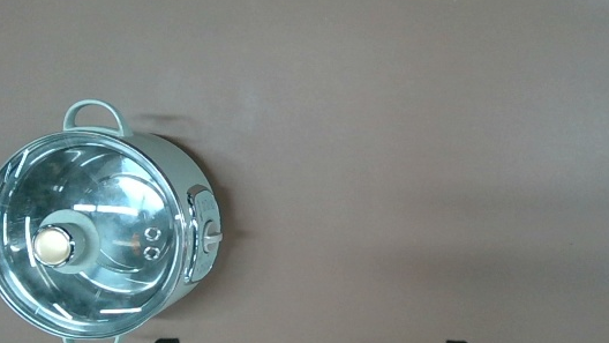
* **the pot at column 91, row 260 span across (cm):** 27.2
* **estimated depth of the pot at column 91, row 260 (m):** 0.489
